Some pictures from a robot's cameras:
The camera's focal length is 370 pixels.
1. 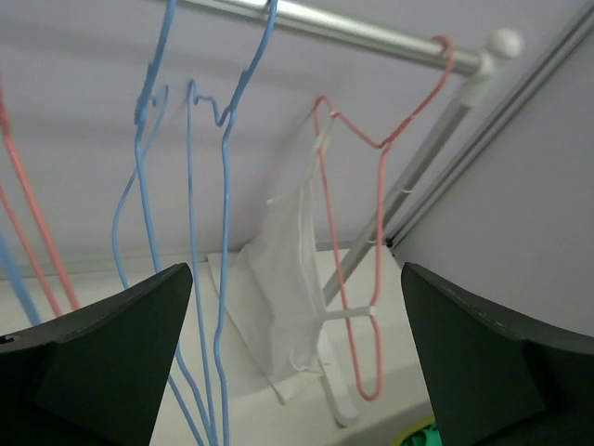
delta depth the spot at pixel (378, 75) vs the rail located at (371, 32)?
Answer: 0.282 metres
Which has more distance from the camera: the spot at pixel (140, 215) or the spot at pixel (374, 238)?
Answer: the spot at pixel (140, 215)
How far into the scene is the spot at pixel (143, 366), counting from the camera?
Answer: 0.106 metres
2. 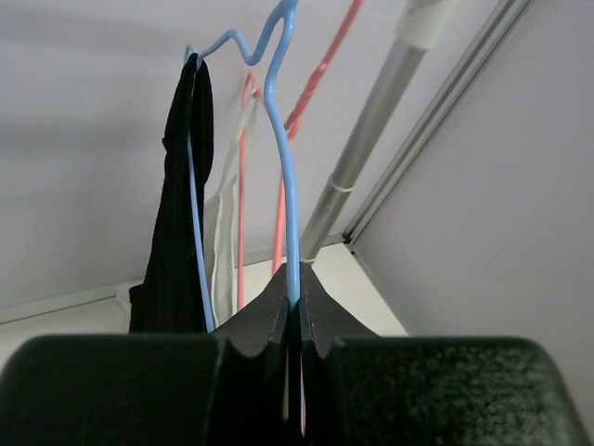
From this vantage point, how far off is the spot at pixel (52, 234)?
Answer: 0.425 metres
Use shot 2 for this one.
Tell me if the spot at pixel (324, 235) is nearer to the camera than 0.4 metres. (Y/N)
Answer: Y
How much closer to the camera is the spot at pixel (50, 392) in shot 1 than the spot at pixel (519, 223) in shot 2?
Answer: 0.487 metres
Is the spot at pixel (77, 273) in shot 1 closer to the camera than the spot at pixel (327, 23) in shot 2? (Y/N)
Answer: N
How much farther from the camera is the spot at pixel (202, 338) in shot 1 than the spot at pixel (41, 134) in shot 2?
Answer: 0.240 metres
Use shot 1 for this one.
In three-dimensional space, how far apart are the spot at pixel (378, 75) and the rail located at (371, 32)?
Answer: 0.303 metres
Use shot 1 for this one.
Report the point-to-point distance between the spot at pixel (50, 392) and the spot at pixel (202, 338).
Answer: 0.540 metres
